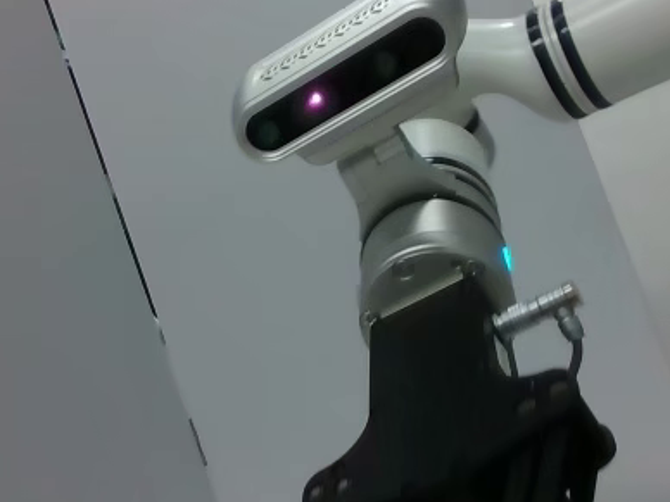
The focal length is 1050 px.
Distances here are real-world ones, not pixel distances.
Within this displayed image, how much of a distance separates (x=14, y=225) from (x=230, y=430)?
276 millimetres

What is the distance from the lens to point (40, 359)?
76.6 cm

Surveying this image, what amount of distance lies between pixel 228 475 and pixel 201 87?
1.142ft

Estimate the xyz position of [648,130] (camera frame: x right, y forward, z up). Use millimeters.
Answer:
(740, 2580, 289)

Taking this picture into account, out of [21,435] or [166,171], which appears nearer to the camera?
[21,435]

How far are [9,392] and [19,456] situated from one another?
0.045 meters

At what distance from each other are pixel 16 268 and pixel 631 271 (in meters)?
0.480

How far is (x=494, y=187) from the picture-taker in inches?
34.43

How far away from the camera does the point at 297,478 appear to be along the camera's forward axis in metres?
0.923

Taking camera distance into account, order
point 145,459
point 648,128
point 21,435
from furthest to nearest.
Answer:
point 648,128 → point 145,459 → point 21,435

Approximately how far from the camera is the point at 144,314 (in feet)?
3.074

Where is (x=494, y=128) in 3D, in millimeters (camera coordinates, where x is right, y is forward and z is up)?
(130, 871, 100)

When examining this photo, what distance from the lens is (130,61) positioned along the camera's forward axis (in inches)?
37.07

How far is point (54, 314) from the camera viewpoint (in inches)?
31.65

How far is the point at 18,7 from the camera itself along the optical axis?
91.2 cm

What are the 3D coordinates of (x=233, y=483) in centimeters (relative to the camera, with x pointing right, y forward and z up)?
(-9.0, 93.8, -20.8)

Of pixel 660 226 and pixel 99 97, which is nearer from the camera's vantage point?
pixel 99 97

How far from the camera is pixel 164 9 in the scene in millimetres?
932

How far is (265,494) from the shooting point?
3.056 feet

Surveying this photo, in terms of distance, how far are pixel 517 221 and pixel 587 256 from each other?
0.061 metres

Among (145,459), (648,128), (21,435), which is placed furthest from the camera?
(648,128)

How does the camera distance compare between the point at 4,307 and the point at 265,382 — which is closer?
the point at 4,307

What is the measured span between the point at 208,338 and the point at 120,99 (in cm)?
23.3
